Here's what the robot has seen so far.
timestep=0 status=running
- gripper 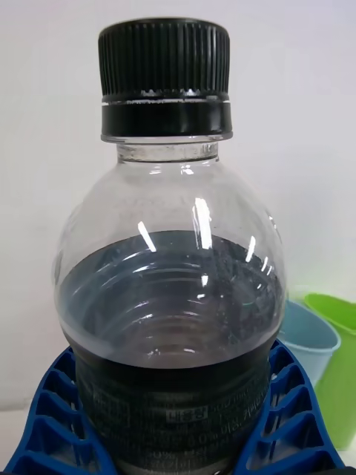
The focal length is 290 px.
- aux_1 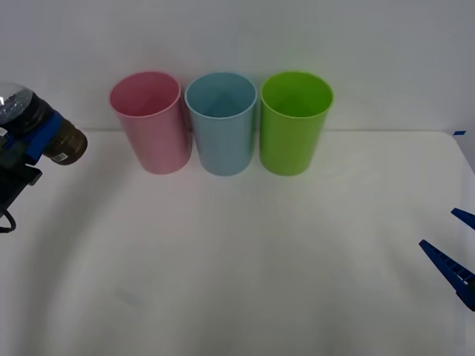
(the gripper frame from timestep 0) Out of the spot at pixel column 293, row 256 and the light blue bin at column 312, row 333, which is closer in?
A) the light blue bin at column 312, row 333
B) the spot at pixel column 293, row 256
A
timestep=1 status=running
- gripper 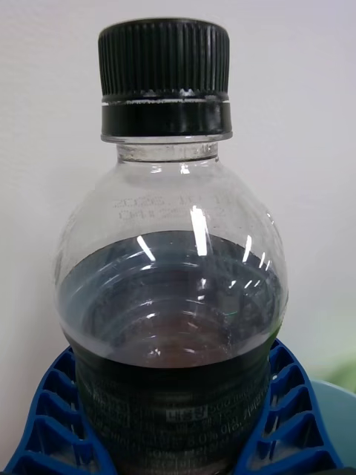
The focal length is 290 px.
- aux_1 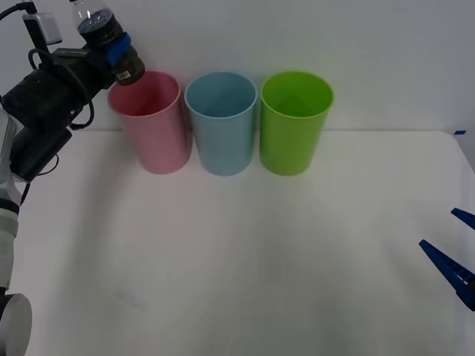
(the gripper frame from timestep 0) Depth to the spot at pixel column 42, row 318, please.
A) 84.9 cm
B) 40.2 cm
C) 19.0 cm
B
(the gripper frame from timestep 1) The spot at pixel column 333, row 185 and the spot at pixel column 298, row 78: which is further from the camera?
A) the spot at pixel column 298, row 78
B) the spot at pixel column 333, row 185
B
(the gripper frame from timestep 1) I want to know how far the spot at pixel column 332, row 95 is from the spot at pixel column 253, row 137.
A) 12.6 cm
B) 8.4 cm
B
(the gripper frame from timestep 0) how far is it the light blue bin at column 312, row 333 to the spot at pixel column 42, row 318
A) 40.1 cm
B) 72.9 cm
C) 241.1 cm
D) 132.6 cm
A
